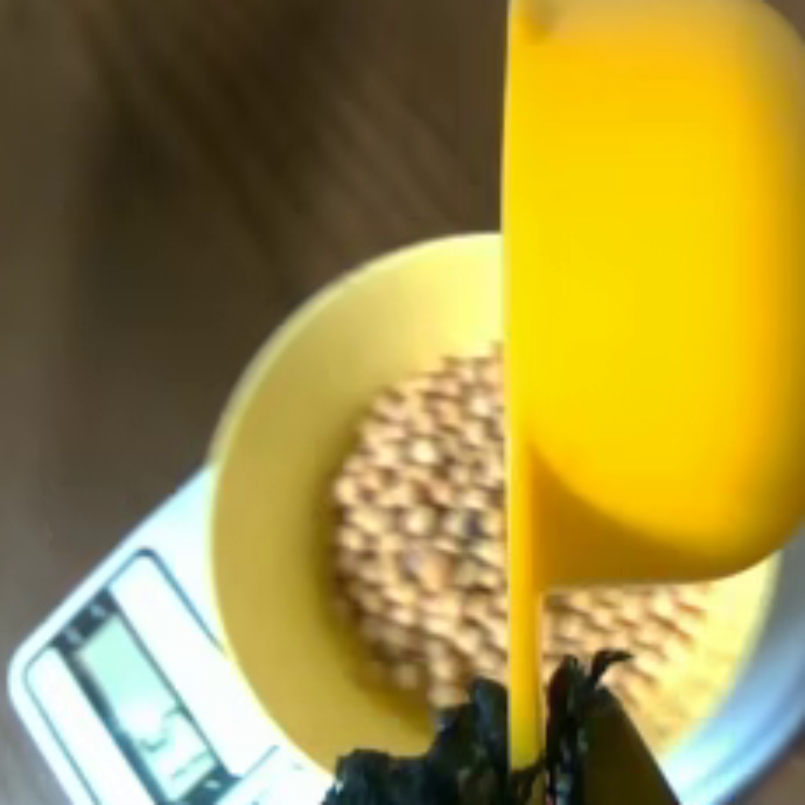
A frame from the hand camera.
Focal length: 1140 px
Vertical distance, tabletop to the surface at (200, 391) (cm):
0
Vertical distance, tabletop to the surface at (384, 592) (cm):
5
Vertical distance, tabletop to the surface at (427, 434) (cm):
5
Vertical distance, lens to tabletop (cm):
30
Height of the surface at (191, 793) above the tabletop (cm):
2
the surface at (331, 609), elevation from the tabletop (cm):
5
